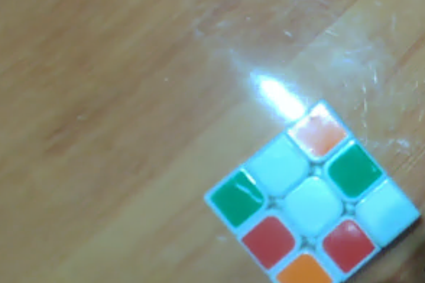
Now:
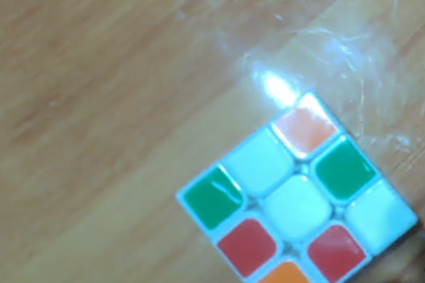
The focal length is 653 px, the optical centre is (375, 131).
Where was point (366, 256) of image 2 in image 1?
[375, 247]
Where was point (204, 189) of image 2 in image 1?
[229, 191]
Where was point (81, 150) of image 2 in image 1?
[108, 159]
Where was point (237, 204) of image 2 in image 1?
[259, 203]
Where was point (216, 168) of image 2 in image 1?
[239, 171]
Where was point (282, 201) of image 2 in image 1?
[299, 200]
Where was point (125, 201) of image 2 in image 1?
[149, 205]
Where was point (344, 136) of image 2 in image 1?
[353, 140]
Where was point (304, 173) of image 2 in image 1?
[317, 175]
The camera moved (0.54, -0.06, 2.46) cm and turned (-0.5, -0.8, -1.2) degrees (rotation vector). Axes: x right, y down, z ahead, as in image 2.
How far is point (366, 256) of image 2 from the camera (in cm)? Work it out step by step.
Same point in image 1: (375, 247)
Lens distortion: small
Without the rotation = (375, 247) rotated by (0.5, 0.8, 1.2) degrees = (382, 241)
Disparity in x = 382 - 366 = 16 px
Pixels from centre = 382 - 375 = 7 px
Depth = (focal length * move right - pixels from centre * move ahead) / disparity = (653 * 0.54 - 7 * 2.46) / 16 = (352.62 - 17.22) / 16 = 335.4 / 16 = 21.0 cm
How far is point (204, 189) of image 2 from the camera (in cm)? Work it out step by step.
Same point in image 1: (229, 191)
Lens distortion: small
Without the rotation = (229, 191) rotated by (0.5, 0.8, 1.2) degrees = (237, 182)
Disparity in x = 237 - 204 = 33 px
Pixels from centre = 237 - 375 = -138 px
Depth = (focal length * move right - pixels from centre * move ahead) / disparity = (653 * 0.54 - (-138) * 2.46) / 33 = (352.62 - (-339.48)) / 33 = 692.1 / 33 = 21.0 cm
